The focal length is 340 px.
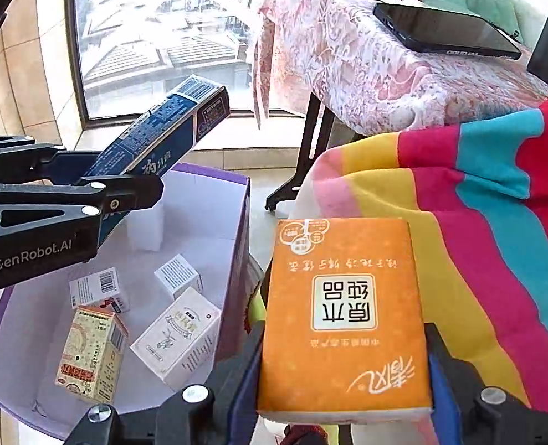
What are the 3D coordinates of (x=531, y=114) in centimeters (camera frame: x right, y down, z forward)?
(17.1, -8.0, 17.7)

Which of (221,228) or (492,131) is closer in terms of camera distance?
(492,131)

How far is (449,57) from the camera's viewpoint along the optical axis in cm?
25.0

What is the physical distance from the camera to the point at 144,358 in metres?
0.300

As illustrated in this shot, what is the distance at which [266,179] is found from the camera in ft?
3.969

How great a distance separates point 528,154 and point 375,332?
21.4 centimetres

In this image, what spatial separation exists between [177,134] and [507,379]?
0.219m

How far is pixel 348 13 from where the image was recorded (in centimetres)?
32.6

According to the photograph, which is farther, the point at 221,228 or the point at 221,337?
the point at 221,228

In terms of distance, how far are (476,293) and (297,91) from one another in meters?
0.928

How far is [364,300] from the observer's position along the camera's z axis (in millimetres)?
103

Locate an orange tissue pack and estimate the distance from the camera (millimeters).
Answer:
(343,310), 102 millimeters

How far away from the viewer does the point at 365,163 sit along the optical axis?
239mm

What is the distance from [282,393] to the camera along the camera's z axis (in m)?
0.090

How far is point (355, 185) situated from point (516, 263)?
0.119m

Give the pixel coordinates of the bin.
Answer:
(229, 254)

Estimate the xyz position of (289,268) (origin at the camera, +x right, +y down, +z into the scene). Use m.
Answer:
(0.005, 0.016, 0.116)

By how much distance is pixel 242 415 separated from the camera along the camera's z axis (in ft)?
0.254

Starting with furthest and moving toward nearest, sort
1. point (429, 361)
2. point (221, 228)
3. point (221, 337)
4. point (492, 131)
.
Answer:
point (221, 228) → point (221, 337) → point (492, 131) → point (429, 361)
